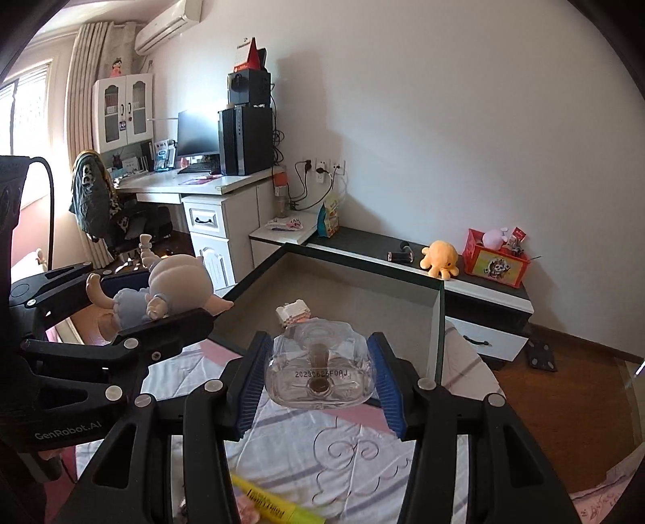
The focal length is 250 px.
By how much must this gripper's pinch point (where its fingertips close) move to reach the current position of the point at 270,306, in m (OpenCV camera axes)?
(-0.075, 0.010, 0.247)

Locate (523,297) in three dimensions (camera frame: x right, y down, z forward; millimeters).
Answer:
(1016, 104, 913)

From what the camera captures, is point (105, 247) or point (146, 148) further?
point (146, 148)

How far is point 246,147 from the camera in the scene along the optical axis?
1099 millimetres

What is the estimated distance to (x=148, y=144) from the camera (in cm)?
170.7

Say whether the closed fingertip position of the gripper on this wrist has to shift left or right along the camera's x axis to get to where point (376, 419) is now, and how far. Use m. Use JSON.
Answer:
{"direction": "right", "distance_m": 0.057}

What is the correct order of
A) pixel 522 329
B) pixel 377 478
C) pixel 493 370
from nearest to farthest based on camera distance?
pixel 377 478 → pixel 522 329 → pixel 493 370

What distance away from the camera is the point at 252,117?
104.4 cm

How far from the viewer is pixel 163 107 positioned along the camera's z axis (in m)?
1.498

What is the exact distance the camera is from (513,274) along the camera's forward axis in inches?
37.57

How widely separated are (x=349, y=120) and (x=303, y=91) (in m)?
0.328

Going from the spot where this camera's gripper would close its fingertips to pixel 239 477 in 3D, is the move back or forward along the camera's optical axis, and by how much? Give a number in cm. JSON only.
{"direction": "forward", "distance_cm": 4.5}

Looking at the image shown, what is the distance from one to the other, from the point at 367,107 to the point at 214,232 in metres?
1.012

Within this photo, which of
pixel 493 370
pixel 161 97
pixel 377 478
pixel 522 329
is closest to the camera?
pixel 377 478

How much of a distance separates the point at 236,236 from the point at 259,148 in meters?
0.496

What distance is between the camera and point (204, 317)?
11.6cm

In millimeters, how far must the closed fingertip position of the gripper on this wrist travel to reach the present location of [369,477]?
174

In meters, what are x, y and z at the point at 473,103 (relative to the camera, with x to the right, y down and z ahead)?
(0.761, -0.849, 0.817)

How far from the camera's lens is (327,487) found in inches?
6.76

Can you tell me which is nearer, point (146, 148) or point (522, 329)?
point (522, 329)

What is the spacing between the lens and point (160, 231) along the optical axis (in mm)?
1533

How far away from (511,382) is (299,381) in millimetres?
1452

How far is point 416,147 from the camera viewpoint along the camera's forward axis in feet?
3.500

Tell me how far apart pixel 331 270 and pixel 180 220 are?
2.253m

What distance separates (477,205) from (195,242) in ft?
5.011

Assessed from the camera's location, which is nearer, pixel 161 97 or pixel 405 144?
pixel 405 144

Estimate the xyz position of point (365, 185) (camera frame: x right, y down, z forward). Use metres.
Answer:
(0.257, -0.497, 1.285)
